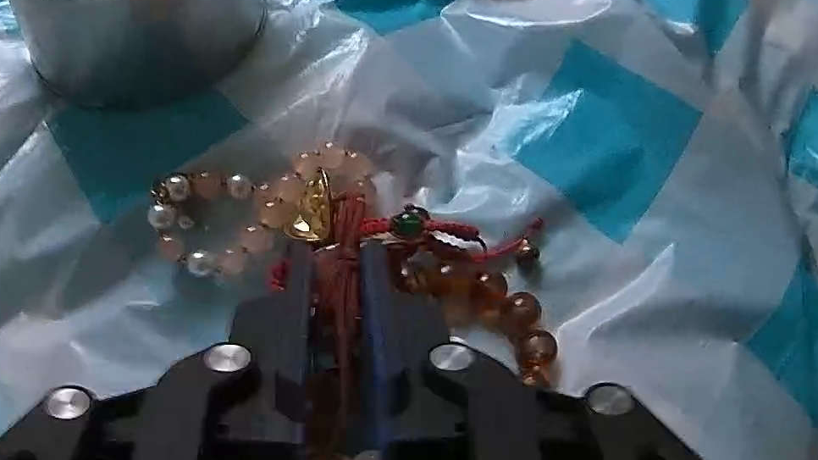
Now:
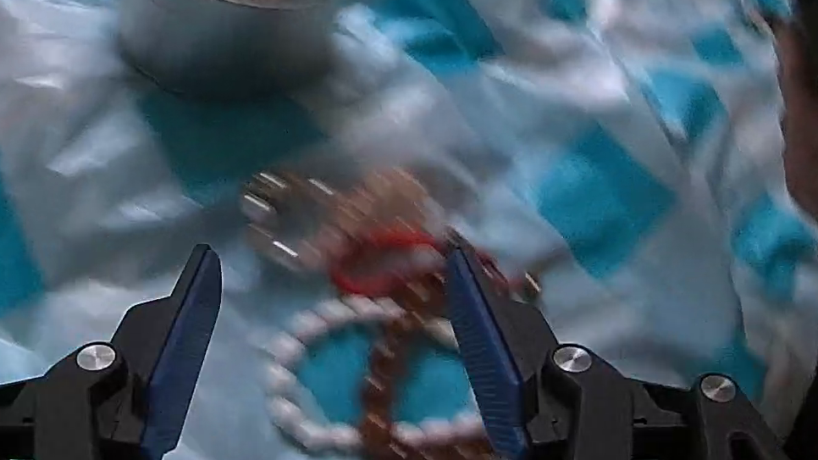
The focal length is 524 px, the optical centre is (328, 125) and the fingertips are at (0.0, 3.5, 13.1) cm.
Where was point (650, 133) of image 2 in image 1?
[655, 45]
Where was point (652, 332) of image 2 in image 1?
[691, 285]
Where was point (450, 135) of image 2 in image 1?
[397, 94]
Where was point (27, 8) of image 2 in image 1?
out of view
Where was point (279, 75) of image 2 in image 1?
[204, 67]
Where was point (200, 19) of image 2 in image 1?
[97, 24]
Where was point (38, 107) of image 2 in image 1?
out of view
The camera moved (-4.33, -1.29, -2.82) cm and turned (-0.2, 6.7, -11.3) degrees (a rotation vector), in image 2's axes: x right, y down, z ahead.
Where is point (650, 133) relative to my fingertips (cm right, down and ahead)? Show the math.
Match in image 1: (655, 45)
Lens distortion: too large to triangulate
Depth ≈ 20.8 cm
Right of the camera ≈ 14.8 cm
Down from the camera ≈ 0.4 cm
Offset = (right, down, depth) - fingertips = (14.8, 0.4, 20.8) - (0.0, 3.5, 13.1) = (14.8, -3.1, 7.7) cm
If I closed now, would that point be between the fingertips? no
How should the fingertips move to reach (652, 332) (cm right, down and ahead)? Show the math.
Match in image 1: (691, 285)
Lens distortion: too large to triangulate
Depth ≈ 16.4 cm
Right of the camera ≈ 12.7 cm
Down from the camera ≈ 8.1 cm
Offset = (right, down, depth) - fingertips = (12.7, 8.1, 16.4) - (0.0, 3.5, 13.1) = (12.7, 4.6, 3.3) cm
If I closed now, would that point be between the fingertips? no
